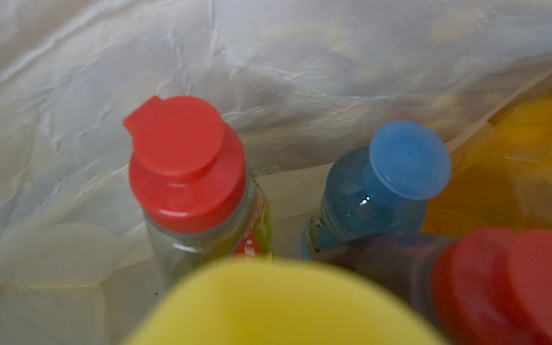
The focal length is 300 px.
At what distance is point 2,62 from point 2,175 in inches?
1.78

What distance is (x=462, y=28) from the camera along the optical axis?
0.286ft

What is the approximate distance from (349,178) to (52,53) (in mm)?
119

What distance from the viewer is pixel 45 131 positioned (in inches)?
3.53

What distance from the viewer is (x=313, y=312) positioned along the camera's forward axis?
64 millimetres

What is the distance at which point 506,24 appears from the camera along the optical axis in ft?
0.274

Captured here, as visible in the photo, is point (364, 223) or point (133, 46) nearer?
point (133, 46)

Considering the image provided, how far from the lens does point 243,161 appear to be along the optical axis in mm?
80

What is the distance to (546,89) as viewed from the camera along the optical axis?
0.107 m

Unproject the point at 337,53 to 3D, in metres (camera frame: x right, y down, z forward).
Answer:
(0.021, -0.038, 0.100)

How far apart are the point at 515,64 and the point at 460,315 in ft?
0.267

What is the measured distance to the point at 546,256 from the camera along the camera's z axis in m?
0.068

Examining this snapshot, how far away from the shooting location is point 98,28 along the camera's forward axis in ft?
0.225

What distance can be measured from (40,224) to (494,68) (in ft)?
0.619

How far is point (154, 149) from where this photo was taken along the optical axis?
0.071 m

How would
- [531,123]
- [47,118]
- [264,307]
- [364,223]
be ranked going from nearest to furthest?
[264,307] < [47,118] < [531,123] < [364,223]

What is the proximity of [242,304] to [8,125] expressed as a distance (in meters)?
0.075

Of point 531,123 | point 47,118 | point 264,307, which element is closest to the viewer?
point 264,307

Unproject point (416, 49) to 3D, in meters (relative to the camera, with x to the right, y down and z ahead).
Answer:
(0.048, -0.039, 0.098)

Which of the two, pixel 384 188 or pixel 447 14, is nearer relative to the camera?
pixel 447 14

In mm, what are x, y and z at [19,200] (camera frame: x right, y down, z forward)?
(-91, 9, 112)

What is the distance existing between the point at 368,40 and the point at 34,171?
0.117m
